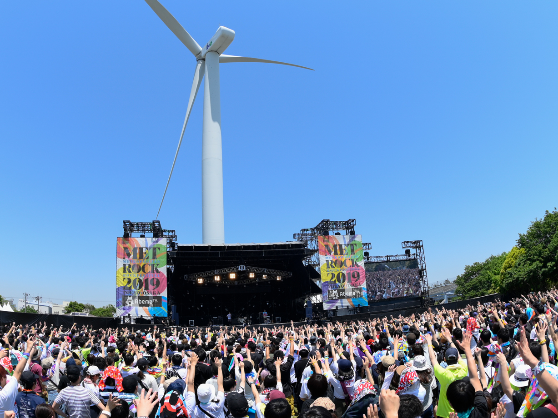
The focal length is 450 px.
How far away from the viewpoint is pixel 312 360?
21.0ft

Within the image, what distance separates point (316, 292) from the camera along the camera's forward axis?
127 feet

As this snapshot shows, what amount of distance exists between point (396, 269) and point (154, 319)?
25687 millimetres

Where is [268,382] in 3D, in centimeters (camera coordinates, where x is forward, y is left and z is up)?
(717, 18, -275)

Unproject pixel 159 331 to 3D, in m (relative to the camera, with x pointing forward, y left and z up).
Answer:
(26.27, 7.03, -7.22)

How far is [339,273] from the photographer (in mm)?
33614

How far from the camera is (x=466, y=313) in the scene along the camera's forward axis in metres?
19.2

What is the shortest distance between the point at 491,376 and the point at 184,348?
7053mm

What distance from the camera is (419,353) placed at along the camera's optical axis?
627cm

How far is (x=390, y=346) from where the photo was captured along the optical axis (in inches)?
335

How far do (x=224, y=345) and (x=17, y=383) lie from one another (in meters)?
8.24

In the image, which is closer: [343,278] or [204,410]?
[204,410]

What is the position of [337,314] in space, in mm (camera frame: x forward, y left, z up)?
(34552, -4342, -8003)

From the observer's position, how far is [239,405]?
13.1ft

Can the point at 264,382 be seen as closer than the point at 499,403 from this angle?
No

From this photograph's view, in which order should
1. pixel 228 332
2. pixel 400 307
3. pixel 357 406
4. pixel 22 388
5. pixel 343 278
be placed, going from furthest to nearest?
pixel 400 307 → pixel 343 278 → pixel 228 332 → pixel 22 388 → pixel 357 406

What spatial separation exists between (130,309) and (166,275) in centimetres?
323

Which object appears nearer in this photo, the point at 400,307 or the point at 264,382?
the point at 264,382

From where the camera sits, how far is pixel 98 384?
5646 mm

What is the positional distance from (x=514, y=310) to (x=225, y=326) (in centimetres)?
1848

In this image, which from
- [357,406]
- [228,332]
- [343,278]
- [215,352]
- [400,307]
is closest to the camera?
[357,406]

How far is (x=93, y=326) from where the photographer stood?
29.0 metres

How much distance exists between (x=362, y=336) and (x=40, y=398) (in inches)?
307
